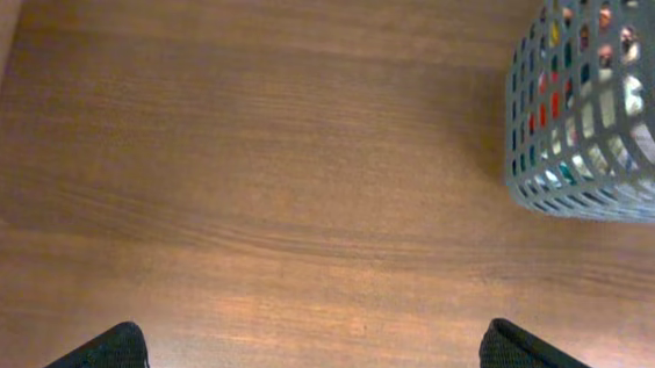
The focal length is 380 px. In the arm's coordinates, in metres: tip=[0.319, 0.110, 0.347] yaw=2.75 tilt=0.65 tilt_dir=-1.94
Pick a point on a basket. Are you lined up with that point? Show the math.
Basket: at (597, 152)
Spot straight below the gripper: (325, 294)
Gap right in the image ≈ 0.200 m
Gap up in the image ≈ 0.111 m
Image right, in the arm's axes = (cos(yaw), sin(yaw)) = (cos(2.75), sin(2.75)) = (-0.924, 0.382)
Image up, in the arm's axes = (-sin(yaw), cos(yaw)) = (-0.382, -0.924)
Move = gap right × image right + gap up × image up = 0.200 × (-0.924, 0.382) + 0.111 × (-0.382, -0.924) = (-0.227, -0.026) m
New position = tip + move = (0.319, 0.110) + (-0.227, -0.026) = (0.092, 0.084) m
Length of the move = √((-0.227)² + (-0.026)²) = 0.228 m
Lined up (within 0.02 m)? 0.228 ≥ 0.02, so no
